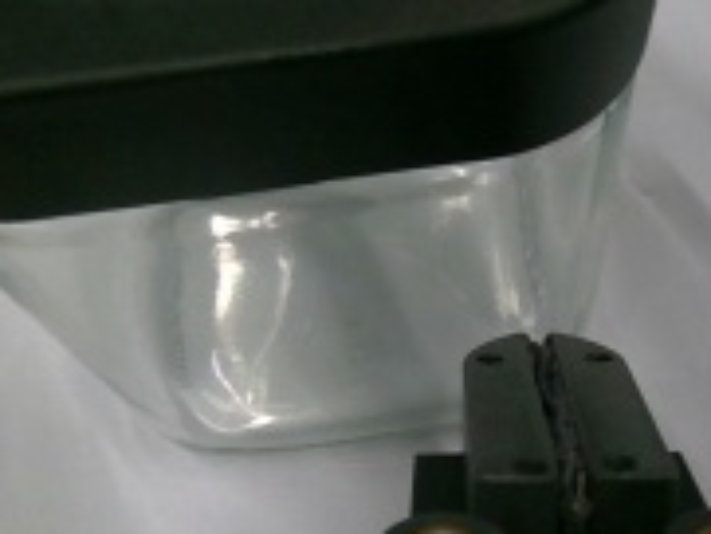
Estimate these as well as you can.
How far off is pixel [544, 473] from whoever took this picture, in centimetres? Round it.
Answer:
I'd say 8 cm.
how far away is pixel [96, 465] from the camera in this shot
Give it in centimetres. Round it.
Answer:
About 14 cm.
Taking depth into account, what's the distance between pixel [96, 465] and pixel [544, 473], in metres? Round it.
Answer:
0.09 m or so.
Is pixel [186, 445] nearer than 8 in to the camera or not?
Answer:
yep
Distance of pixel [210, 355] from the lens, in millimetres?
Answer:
It's about 143 mm away.
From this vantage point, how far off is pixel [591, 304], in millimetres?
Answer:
The depth is 141 mm.
